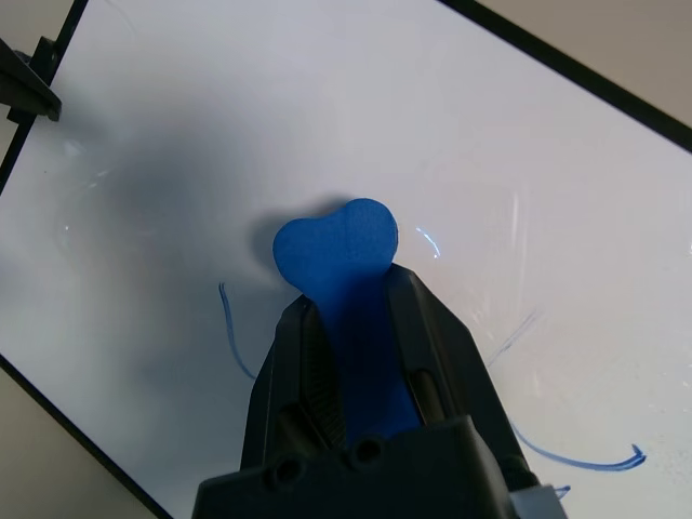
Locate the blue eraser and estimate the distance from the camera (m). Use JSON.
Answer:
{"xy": [335, 243], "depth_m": 0.123}

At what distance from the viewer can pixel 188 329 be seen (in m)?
0.167

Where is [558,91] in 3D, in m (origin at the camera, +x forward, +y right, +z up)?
(0.135, 0.070, 0.054)

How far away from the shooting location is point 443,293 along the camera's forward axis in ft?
0.497

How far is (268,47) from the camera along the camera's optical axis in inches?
5.79

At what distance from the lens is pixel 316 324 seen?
4.79 inches

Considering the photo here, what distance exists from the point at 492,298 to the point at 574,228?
3.6 centimetres

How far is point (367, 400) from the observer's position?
128 mm

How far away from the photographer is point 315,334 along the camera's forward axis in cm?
11.7

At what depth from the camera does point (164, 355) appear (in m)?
0.170

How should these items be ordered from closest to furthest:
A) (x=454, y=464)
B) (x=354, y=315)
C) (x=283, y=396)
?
(x=454, y=464) < (x=283, y=396) < (x=354, y=315)

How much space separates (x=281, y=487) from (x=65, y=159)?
15.7 cm

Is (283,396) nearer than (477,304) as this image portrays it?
Yes

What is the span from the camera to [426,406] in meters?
0.084

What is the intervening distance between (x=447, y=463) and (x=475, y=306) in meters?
0.095

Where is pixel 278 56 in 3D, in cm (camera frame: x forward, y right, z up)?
(14.7, -2.1, 7.0)

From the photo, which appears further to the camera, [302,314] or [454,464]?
[302,314]

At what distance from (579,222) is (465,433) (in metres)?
0.104
